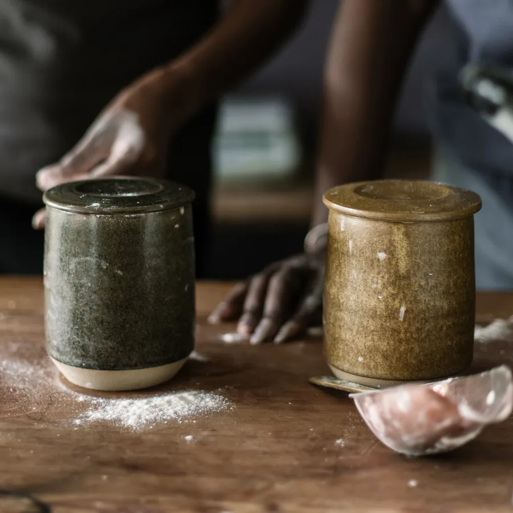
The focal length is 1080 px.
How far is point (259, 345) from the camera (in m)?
0.963
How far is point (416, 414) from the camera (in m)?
0.749
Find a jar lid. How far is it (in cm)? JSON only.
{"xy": [403, 200], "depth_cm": 82.5}
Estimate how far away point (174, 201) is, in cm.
83.8
